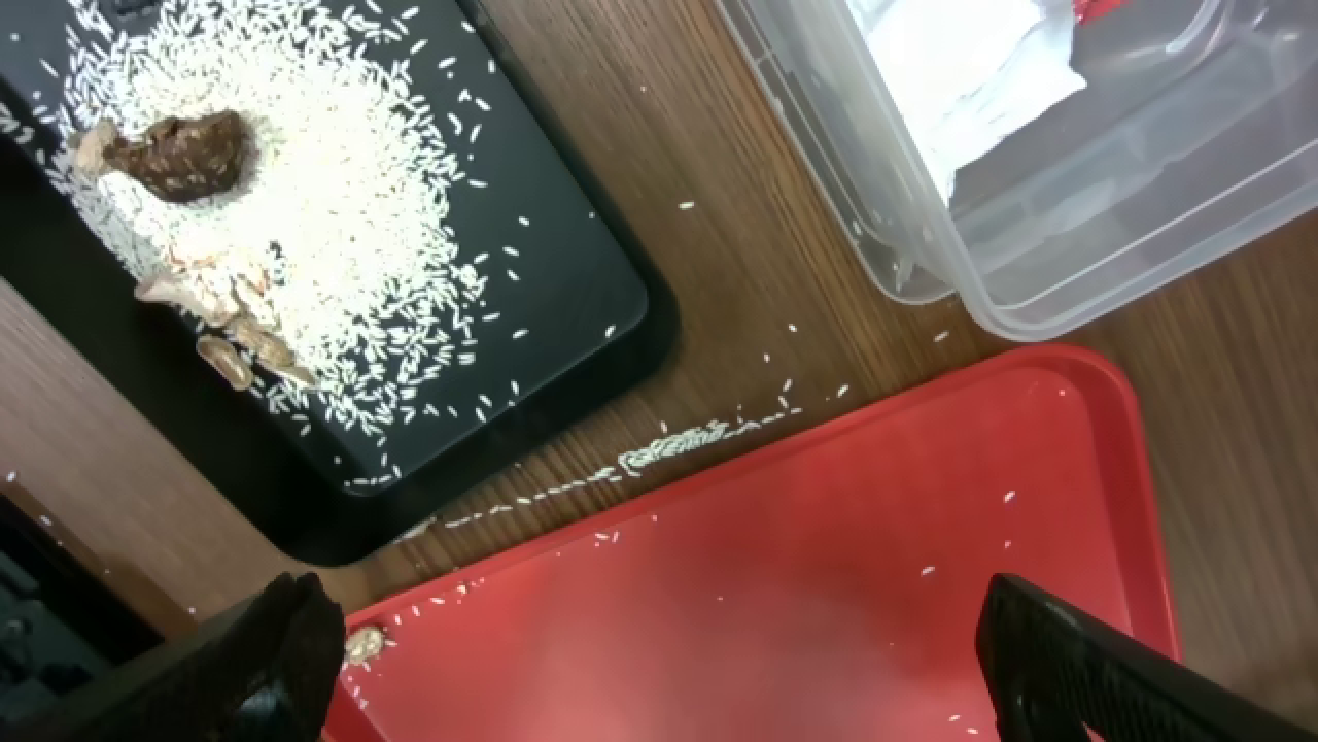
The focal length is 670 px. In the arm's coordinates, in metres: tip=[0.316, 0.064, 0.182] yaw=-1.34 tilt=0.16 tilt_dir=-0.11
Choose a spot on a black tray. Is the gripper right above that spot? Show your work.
Black tray: pixel (598, 287)
Where the gripper would land: (634, 315)
Error right in the image ≈ -0.015 m
Error up in the image ≈ 0.012 m
Image right, in the arm's axes = (cos(yaw), sin(yaw)) = (cos(-1.34), sin(-1.34)) = (0.229, -0.973)
Image up, in the arm's axes = (-sin(yaw), cos(yaw)) = (0.973, 0.229)
Move = error right × image right + error up × image up = -0.015 × (0.229, -0.973) + 0.012 × (0.973, 0.229) = (0.008, 0.017) m
Target = tip + move = (0.316, 0.064) + (0.008, 0.017) = (0.324, 0.081) m
Length of the move = √(0.008² + 0.017²) = 0.019 m
Lined up (within 0.02 m)? 0.019 < 0.02, so yes
